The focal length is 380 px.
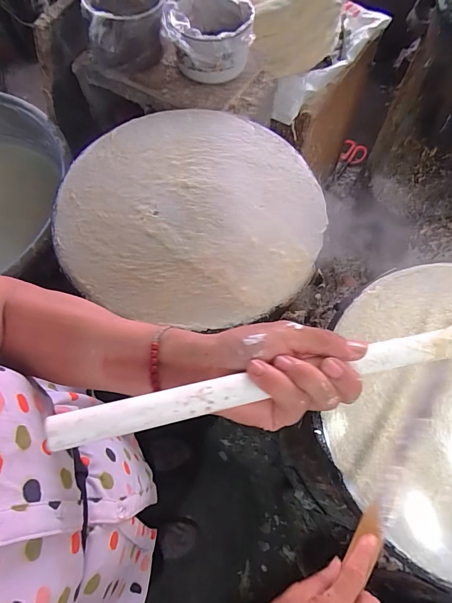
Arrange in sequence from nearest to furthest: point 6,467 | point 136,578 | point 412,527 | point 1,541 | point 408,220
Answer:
1. point 1,541
2. point 6,467
3. point 412,527
4. point 136,578
5. point 408,220

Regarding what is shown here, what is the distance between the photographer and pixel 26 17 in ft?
5.494

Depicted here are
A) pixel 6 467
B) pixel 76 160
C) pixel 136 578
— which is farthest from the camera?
pixel 76 160

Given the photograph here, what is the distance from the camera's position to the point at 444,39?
77.1cm

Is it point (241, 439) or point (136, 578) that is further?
point (241, 439)

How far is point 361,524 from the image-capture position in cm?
36.7

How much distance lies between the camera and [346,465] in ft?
1.379

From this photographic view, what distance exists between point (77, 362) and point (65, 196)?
1.126ft

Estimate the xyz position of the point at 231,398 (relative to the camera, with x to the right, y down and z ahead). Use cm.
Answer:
(0.3, 6.1, 23.2)

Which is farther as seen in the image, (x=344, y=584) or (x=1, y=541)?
(x=344, y=584)

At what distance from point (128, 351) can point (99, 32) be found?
627 millimetres

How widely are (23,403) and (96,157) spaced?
427 millimetres

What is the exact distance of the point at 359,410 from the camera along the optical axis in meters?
0.439

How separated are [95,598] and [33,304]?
0.275m

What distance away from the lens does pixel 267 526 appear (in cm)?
108.3

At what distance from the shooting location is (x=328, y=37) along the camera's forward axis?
87.8 centimetres

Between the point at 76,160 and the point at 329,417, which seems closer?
the point at 329,417

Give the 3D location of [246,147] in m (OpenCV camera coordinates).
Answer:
(0.032, -0.236, 0.593)

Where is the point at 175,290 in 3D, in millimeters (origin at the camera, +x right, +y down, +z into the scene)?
(-66, -13, 492)

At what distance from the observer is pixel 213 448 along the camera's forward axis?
3.710 ft

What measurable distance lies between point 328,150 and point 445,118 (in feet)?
1.282

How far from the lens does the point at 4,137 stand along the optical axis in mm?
912

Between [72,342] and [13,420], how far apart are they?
7.0 cm
